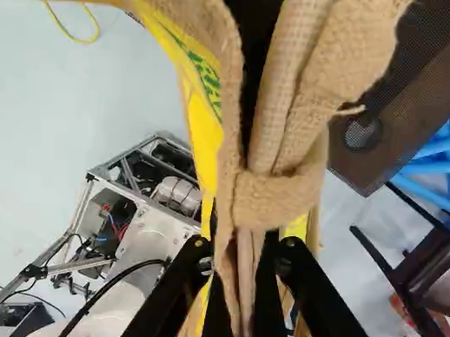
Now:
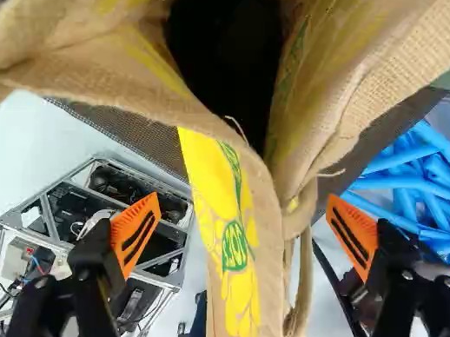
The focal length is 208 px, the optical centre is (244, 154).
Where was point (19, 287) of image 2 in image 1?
[89, 248]
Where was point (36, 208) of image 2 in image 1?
[118, 168]
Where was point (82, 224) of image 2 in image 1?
[152, 189]
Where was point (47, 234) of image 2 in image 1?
[130, 187]
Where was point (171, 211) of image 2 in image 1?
hidden
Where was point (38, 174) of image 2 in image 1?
[102, 153]
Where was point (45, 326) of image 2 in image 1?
on the gripper
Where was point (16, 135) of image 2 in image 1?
[87, 117]
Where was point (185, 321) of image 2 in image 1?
hidden
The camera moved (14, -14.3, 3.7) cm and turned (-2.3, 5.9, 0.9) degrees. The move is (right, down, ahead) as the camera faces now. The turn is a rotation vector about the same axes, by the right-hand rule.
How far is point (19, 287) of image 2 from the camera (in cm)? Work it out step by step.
Match in image 1: (89, 248)
Lens distortion: too large to triangulate
Estimated depth ~ 69.4 cm
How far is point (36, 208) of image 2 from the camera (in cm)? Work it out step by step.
Match in image 1: (118, 168)
Lens distortion: too large to triangulate
Estimated depth ~ 62.8 cm
